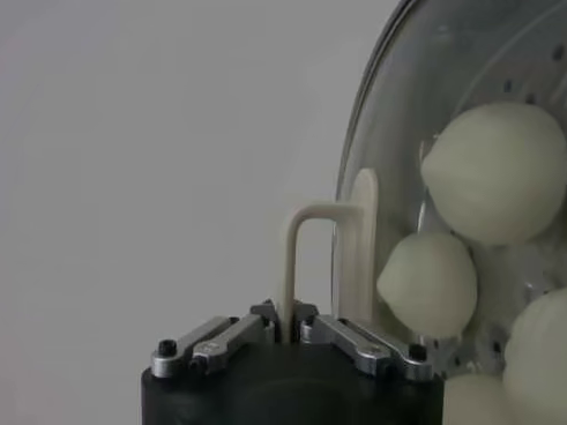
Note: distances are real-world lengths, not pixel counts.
The distance of the point at x=84, y=201 from the point at x=319, y=133 is about 32.4 centimetres.
The point at x=21, y=332 has a depth from the camera of 49.6 centimetres.
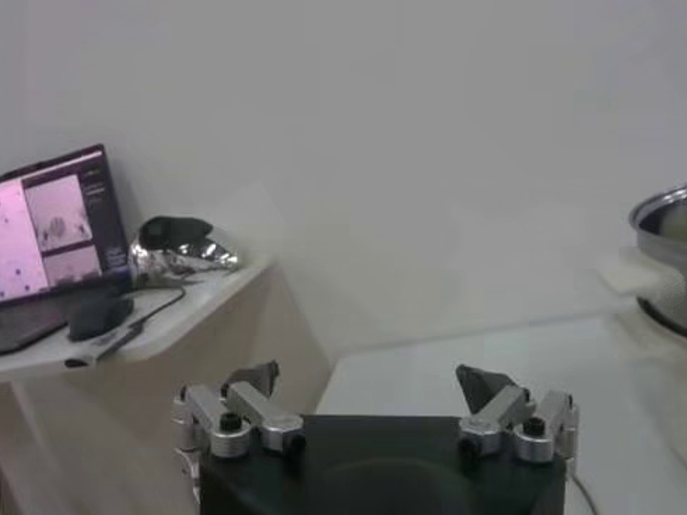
The distance of the point at x=405, y=308 from the point at x=272, y=171 is about 32.1 centimetres.
The point at x=308, y=205 has a depth from the camera of 77.5 centimetres.
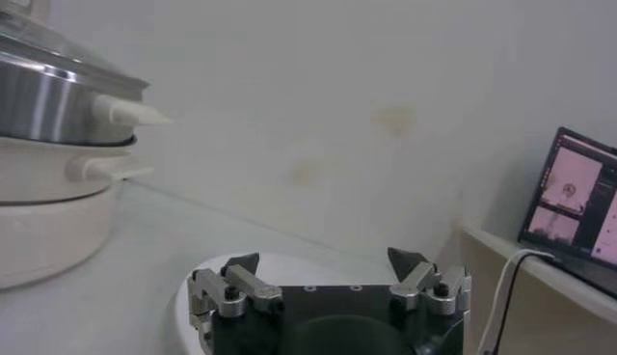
The distance of the steamer near x=48, y=106 from the point at x=241, y=105 is about 42.3 centimetres.
The steamer near x=48, y=106 has a depth from the camera of 25.9 centimetres.
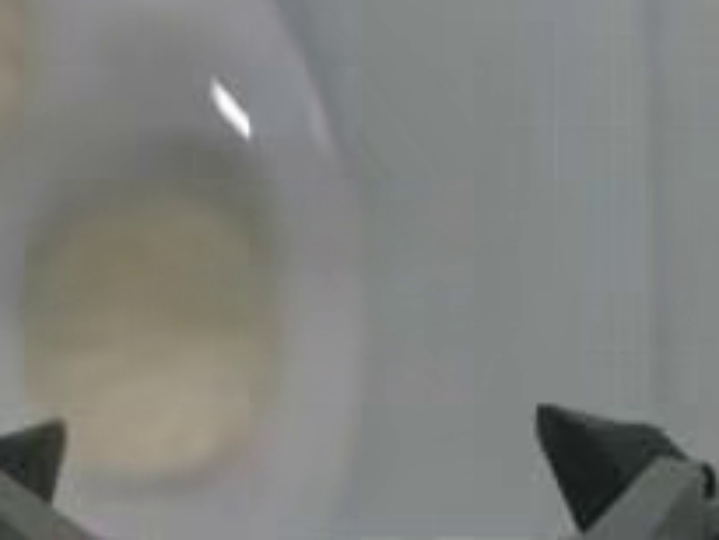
The distance of the point at x=345, y=138 from the plate near x=285, y=170 is about 4.3 centimetres.
The point at x=75, y=187 has a depth from the camera of 33.4 centimetres.
